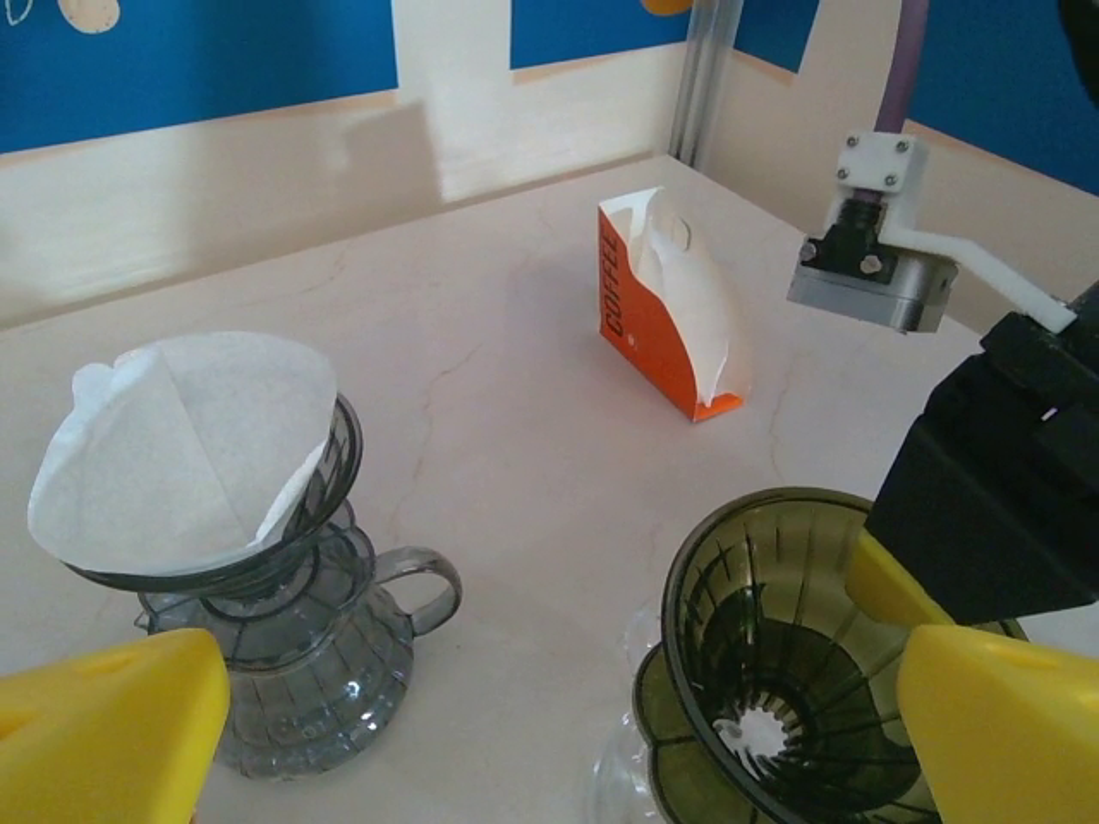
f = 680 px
Give the true size of the orange filter box along its longest axis.
A) 8.4 cm B) 18.1 cm
B
Which sits further from the lens, the orange filter box or the white coffee filter?
A) the orange filter box B) the white coffee filter
A
What depth does the camera see the dark green dripper at?
A) 15.6 cm B) 36.9 cm C) 24.0 cm
C
